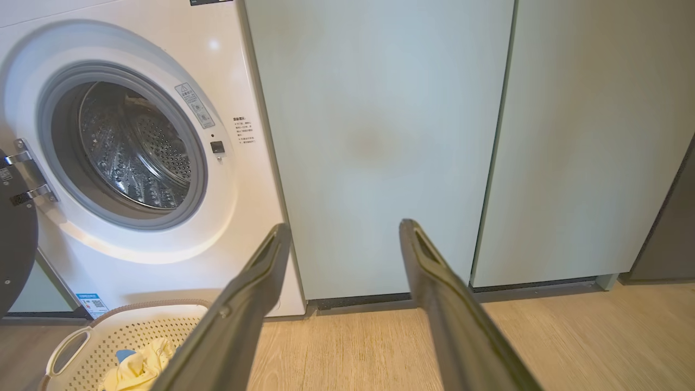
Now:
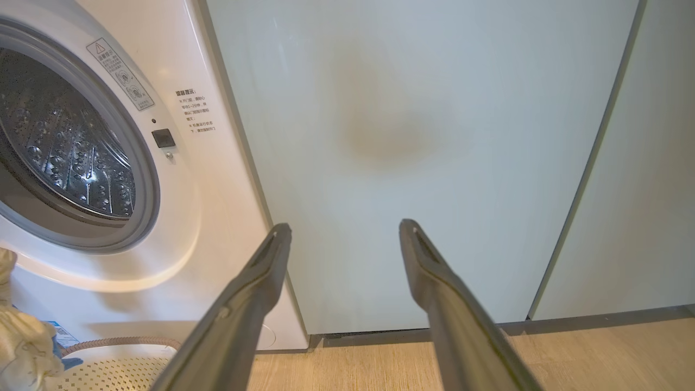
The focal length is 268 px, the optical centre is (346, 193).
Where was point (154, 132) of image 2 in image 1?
[211, 143]
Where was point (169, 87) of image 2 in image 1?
[229, 115]
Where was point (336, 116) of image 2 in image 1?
[332, 135]
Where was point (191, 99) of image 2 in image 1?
[242, 123]
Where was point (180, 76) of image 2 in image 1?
[237, 108]
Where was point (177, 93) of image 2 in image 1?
[233, 119]
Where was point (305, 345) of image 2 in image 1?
[303, 311]
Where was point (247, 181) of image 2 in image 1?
[272, 176]
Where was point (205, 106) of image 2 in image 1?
[250, 127]
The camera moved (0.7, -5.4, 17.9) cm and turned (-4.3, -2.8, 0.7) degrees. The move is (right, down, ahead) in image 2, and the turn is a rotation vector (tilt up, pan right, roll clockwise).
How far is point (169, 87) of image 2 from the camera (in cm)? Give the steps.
In image 1: (229, 115)
Lens distortion: small
Without the rotation = (229, 115) rotated by (4.3, 2.8, -0.7) degrees = (241, 96)
Disparity in x = 241 - 169 = 72 px
Pixels from centre = 241 - 346 = -105 px
Depth = (focal length * move right - pixels from centre * move ahead) / disparity = (268 * 0.7 - (-105) * 17.9) / 72 = (187.6 - (-1879.5)) / 72 = 2067.1 / 72 = 28.7 cm
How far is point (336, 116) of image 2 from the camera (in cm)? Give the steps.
In image 1: (332, 135)
Lens distortion: small
Without the rotation = (332, 135) rotated by (4.3, 2.8, -0.7) degrees = (344, 114)
Disparity in x = 344 - 336 = 8 px, too small to triangulate
Depth by eye ≈ 29.9 cm
